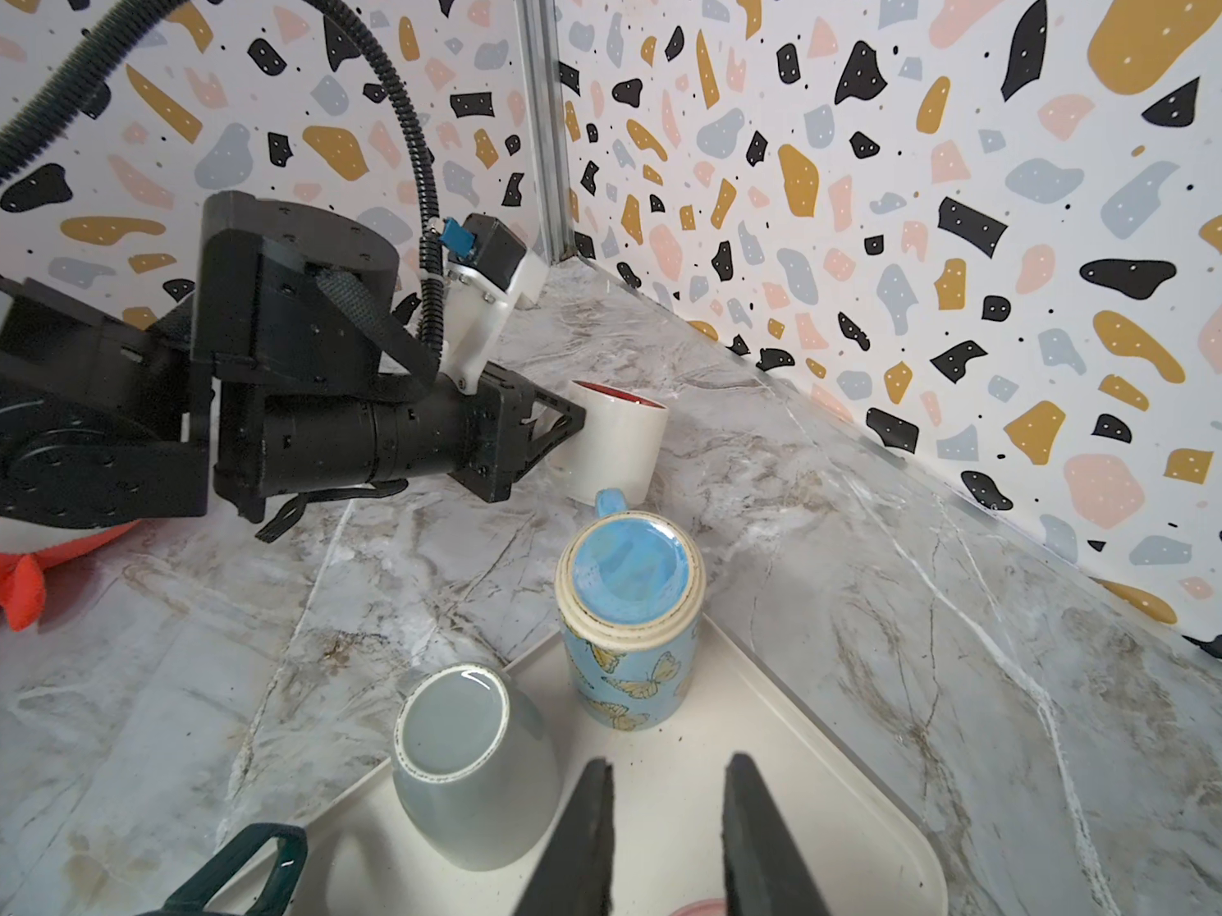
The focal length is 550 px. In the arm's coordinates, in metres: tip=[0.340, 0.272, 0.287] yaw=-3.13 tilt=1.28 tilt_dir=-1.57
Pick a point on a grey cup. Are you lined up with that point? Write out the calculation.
Grey cup: at (473, 767)
Where the gripper would land if lowered vertically: below the image
Error right in the image ≈ -0.082 m
Error up in the image ≈ 0.060 m
Image right, in the arm's axes = (cos(yaw), sin(yaw)) = (cos(-3.13), sin(-3.13)) = (-1.000, -0.012)
Image up, in the arm's axes = (-sin(yaw), cos(yaw)) = (0.012, -1.000)
Move = error right · image right + error up · image up = -0.082 · (-1.000, -0.012) + 0.060 · (0.012, -1.000) = (0.083, -0.059) m
New position = tip + move = (0.340, 0.272) + (0.083, -0.059) = (0.423, 0.213) m
Distance to move = √(0.083² + (-0.059)²) = 0.102 m
Lined up (within 0.02 m)? 0.102 ≥ 0.02, so no
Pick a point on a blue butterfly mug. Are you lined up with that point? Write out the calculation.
Blue butterfly mug: at (629, 631)
Where the gripper would land if lowered vertically: below the image
Error right in the image ≈ -0.016 m
Error up in the image ≈ 0.117 m
Image right, in the arm's axes = (cos(yaw), sin(yaw)) = (cos(-3.13), sin(-3.13)) = (-1.000, -0.012)
Image up, in the arm's axes = (-sin(yaw), cos(yaw)) = (0.012, -1.000)
Move = error right · image right + error up · image up = -0.016 · (-1.000, -0.012) + 0.117 · (0.012, -1.000) = (0.017, -0.117) m
New position = tip + move = (0.340, 0.272) + (0.017, -0.117) = (0.357, 0.155) m
Distance to move = √(0.017² + (-0.117)²) = 0.118 m
Lined up (within 0.02 m)? 0.118 ≥ 0.02, so no
